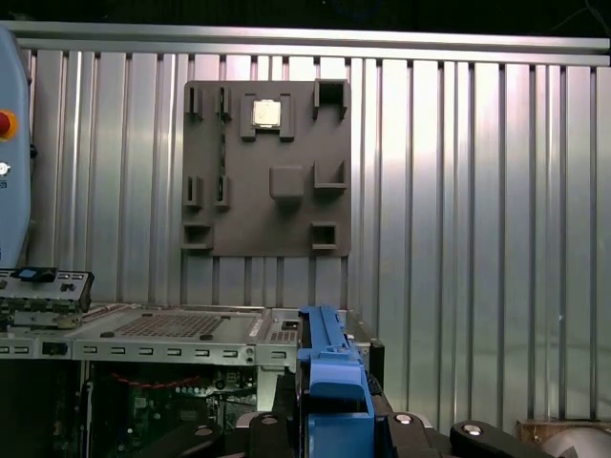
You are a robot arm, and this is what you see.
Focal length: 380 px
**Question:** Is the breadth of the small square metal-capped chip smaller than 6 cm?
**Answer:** yep

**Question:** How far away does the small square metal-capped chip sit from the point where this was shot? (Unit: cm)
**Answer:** around 45.1 cm

